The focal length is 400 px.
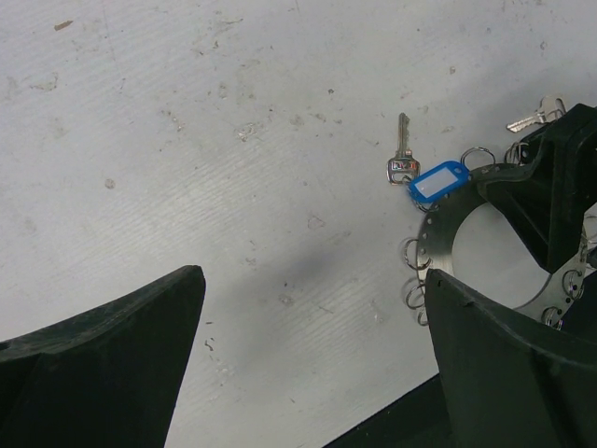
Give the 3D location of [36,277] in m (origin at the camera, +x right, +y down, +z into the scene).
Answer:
(-0.175, 0.036, 0.281)

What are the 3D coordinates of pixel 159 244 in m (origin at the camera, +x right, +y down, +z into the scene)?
(-0.095, 0.014, 0.285)

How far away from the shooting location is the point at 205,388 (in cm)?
28.7

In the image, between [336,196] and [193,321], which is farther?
[336,196]

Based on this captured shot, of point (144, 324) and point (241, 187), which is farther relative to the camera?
point (241, 187)

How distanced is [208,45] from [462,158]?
0.654 feet

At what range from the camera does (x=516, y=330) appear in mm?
83

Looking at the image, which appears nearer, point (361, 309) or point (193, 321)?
point (193, 321)

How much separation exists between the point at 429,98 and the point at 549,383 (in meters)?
0.27

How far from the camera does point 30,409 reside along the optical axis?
0.217 feet

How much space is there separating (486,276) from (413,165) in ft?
0.33

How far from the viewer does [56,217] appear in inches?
11.10

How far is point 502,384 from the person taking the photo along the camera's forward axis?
79 mm

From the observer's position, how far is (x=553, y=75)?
0.30 m

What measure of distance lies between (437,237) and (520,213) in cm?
6.7

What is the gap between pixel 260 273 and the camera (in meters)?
0.29

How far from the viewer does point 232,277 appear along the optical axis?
0.29 metres
